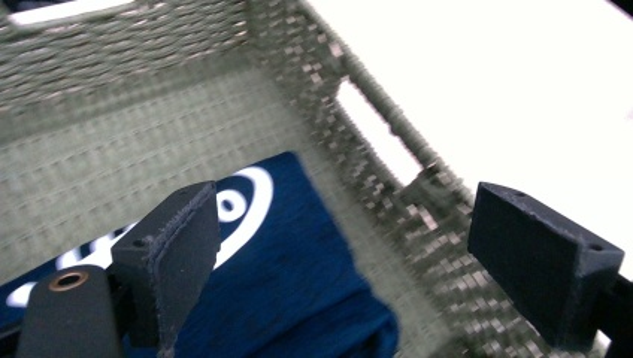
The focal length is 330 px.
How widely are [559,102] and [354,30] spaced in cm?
25.2

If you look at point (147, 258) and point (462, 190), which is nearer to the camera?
point (147, 258)

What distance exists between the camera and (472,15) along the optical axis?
42.2cm

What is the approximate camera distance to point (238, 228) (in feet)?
0.65

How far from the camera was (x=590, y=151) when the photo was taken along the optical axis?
1.136 ft

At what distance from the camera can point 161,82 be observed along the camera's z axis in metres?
0.30

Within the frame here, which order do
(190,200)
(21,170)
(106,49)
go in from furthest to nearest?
1. (106,49)
2. (21,170)
3. (190,200)

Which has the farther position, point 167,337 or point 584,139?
point 584,139

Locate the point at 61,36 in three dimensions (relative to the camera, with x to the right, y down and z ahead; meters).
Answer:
(-0.192, -0.108, 0.242)

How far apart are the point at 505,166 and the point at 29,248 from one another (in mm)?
404

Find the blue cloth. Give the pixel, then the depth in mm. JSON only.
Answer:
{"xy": [299, 275], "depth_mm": 192}

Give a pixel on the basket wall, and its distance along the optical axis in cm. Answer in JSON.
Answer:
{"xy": [379, 185], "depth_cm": 23.2}

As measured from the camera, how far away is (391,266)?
252mm

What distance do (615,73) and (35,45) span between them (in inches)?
24.28

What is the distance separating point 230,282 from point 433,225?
12.5 centimetres

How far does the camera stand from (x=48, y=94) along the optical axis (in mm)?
270

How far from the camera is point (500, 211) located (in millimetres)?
85

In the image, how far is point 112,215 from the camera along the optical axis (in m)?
0.24

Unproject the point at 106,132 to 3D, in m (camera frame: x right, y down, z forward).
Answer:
(-0.176, -0.040, 0.271)
